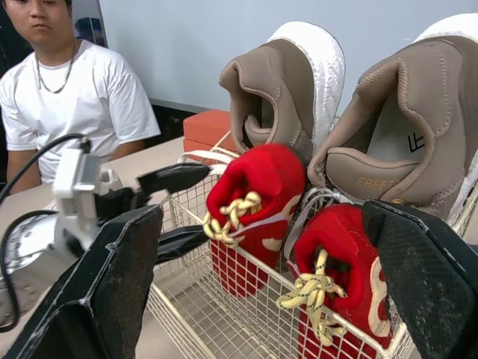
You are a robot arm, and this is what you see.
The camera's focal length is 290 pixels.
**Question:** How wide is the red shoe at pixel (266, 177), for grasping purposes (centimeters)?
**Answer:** Best guess: 6.7 centimeters.

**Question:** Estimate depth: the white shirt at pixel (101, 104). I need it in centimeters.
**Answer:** The white shirt at pixel (101, 104) sits about 88.5 centimeters away.

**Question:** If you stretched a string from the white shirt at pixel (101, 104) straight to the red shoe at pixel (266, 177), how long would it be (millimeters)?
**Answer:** Best guess: 835 millimeters.

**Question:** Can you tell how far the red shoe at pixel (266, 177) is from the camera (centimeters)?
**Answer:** Roughly 21.5 centimeters from the viewpoint.

